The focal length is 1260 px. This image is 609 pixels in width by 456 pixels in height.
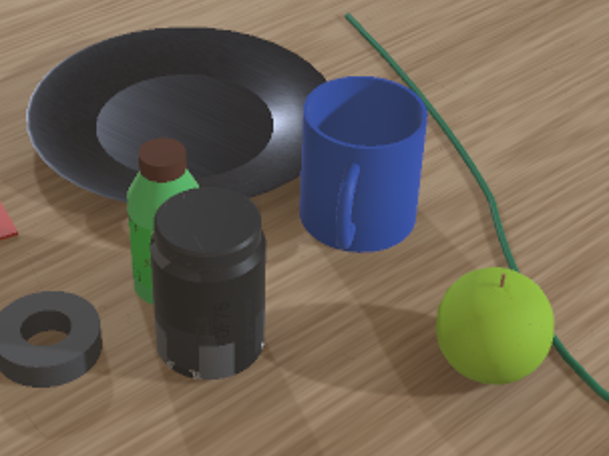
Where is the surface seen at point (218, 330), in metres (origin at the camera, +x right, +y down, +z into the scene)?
(-0.053, 0.063, 0.783)

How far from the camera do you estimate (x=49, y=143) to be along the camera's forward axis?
38.37 inches

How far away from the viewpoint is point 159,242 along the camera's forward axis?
758 mm

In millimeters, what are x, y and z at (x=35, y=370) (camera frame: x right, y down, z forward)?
(-167, 88, 800)

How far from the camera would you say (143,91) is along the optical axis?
1.051 metres

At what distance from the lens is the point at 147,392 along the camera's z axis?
81.0cm

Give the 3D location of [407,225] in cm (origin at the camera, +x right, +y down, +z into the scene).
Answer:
(7.5, -0.1, 92.0)

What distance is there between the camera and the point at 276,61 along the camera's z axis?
1073mm

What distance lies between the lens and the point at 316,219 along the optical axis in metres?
0.913

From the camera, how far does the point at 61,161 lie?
95.8 cm

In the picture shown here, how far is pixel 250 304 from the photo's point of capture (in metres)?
0.783

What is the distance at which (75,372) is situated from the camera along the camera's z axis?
0.812 metres
